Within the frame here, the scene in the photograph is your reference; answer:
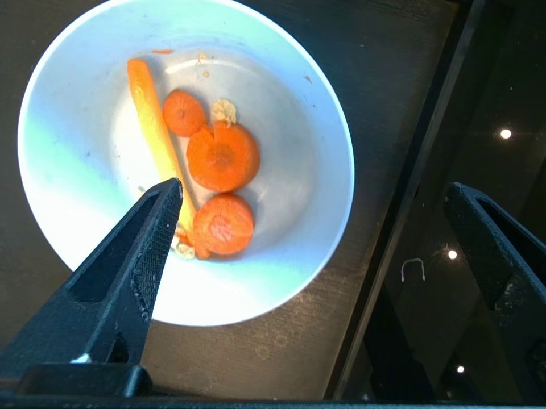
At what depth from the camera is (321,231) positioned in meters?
0.143

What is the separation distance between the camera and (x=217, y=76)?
0.159m

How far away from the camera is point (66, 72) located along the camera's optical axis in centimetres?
13.9

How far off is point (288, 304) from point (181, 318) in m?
0.066

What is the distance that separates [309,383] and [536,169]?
164 millimetres

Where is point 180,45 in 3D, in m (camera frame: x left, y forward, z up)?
(0.037, 0.148, 0.064)

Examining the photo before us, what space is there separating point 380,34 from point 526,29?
6.6 cm

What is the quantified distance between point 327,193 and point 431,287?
0.300 feet

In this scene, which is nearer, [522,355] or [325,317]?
[522,355]

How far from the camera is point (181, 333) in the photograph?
0.207 meters

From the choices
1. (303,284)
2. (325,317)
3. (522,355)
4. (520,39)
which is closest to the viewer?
(522,355)

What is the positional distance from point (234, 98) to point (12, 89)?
109mm

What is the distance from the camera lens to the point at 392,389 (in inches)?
8.26

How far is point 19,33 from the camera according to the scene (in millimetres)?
170

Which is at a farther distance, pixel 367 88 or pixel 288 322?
pixel 288 322

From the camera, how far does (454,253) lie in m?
0.186

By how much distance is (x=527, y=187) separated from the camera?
174 millimetres

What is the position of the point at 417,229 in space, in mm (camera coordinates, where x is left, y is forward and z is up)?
(-74, 184, -13)

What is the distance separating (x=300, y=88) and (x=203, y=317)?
0.099 meters

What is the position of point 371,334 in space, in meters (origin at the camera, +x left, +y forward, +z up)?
(-0.055, 0.202, -0.074)

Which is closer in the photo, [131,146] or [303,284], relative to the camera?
[303,284]

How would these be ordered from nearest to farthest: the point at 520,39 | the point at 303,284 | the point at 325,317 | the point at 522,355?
1. the point at 522,355
2. the point at 303,284
3. the point at 520,39
4. the point at 325,317

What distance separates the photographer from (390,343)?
20.3cm
